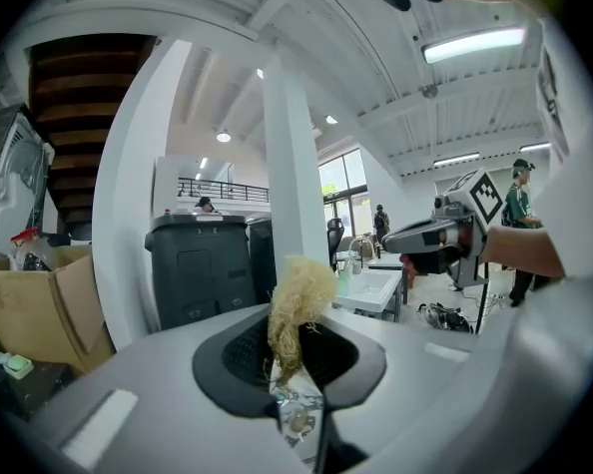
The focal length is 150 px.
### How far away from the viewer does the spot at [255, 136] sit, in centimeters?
around 477.9 cm

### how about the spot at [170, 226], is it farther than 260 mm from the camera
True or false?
true

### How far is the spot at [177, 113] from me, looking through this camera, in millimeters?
around 2524 mm

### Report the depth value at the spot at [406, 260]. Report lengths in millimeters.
around 216 mm

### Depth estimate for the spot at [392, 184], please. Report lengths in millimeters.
around 4627 mm

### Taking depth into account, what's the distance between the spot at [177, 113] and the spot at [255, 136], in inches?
around 110.1 in

